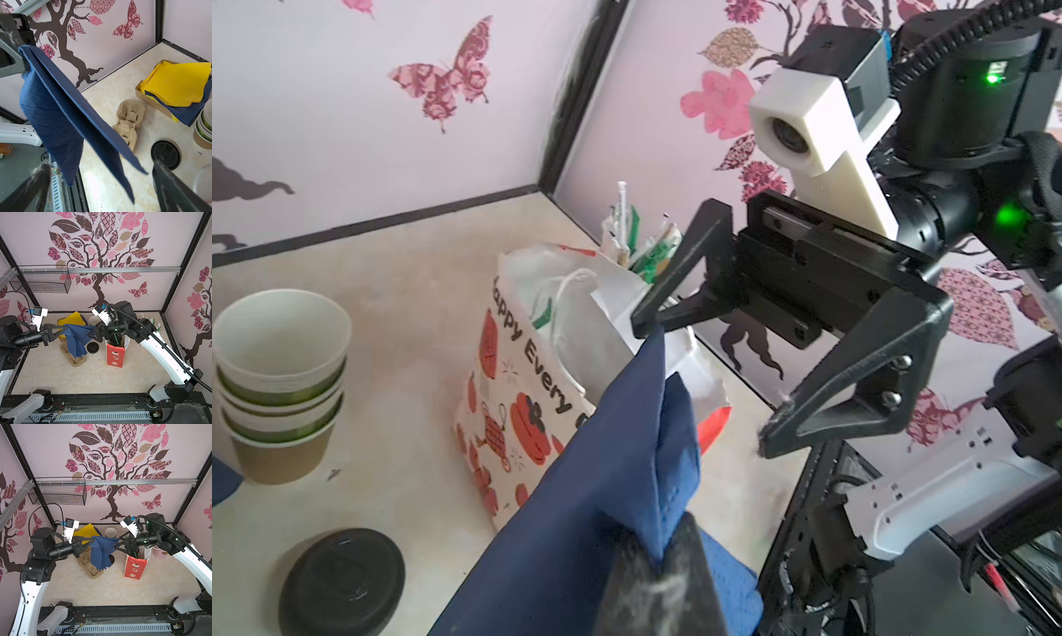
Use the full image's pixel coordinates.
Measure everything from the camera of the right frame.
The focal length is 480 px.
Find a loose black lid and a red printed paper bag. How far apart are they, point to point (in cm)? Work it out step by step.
Loose black lid: pixel (341, 592), depth ≈ 39.1 cm
Red printed paper bag: pixel (512, 414), depth ≈ 41.3 cm
Difference across the image ≈ 18.7 cm
Depth difference = 41.3 - 39.1 = 2.2 cm
Straight-line distance = √(difference across the image² + depth difference²) = √(18.7² + 2.2²) = 18.8 cm
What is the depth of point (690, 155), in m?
0.887
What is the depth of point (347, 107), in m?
0.640
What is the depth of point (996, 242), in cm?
27.7
